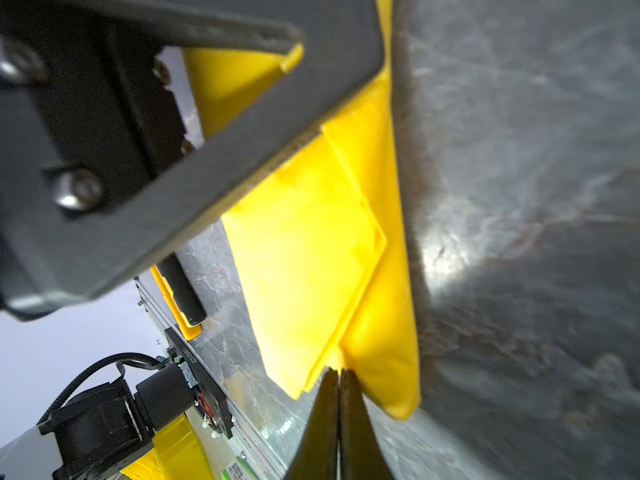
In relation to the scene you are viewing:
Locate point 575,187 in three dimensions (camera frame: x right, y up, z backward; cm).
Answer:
(4.4, 0.8, -4.3)

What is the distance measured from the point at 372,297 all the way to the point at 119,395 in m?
0.390

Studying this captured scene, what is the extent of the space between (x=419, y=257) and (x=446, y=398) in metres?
0.042

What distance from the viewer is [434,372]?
80 mm

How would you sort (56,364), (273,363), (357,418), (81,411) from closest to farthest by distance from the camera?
(357,418) → (273,363) → (81,411) → (56,364)

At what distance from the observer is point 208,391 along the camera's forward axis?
338 mm

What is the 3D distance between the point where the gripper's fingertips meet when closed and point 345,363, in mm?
15

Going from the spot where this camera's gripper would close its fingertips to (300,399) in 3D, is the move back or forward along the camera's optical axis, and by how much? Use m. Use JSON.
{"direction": "forward", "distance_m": 0.067}

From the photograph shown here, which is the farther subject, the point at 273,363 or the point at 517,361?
the point at 273,363

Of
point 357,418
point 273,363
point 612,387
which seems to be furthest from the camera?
point 273,363

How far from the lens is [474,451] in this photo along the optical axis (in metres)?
0.079

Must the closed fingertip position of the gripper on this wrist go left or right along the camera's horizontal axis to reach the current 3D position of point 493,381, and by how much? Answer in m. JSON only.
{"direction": "right", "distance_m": 0.038}

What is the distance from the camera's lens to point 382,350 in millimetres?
78

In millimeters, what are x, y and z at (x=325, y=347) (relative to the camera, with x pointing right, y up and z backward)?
(2, -34, -92)

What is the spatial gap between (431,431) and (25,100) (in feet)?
0.420

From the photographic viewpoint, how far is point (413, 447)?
0.325 ft

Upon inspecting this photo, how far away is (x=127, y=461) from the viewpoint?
32.1 cm

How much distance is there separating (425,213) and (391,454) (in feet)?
0.326

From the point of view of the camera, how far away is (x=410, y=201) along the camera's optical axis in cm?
6.6

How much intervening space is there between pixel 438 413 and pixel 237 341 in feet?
0.549

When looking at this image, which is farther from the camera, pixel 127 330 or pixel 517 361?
pixel 127 330

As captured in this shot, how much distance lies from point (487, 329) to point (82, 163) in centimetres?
9.4

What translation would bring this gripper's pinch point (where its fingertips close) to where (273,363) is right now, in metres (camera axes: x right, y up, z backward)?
(-0.025, -0.002, -0.024)

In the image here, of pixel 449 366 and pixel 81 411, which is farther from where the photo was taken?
pixel 81 411

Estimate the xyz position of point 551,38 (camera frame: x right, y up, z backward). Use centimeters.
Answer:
(3.7, 3.0, -3.9)

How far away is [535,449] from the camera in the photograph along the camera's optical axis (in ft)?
0.211

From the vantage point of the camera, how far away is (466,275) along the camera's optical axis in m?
0.062
